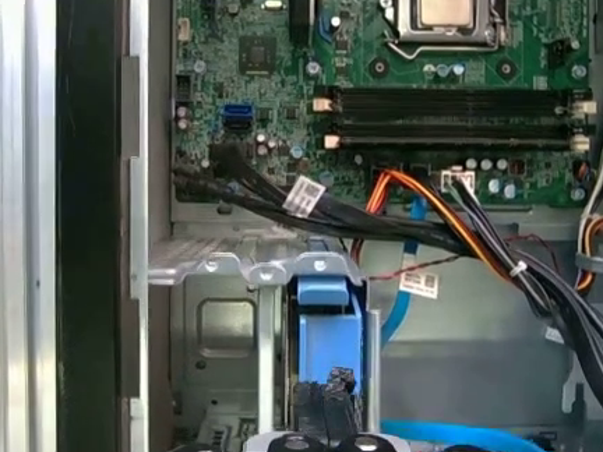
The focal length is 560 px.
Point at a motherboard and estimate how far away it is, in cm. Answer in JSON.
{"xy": [381, 2], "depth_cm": 31.9}
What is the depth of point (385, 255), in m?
0.29
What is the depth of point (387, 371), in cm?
34.4
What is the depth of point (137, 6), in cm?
17.3
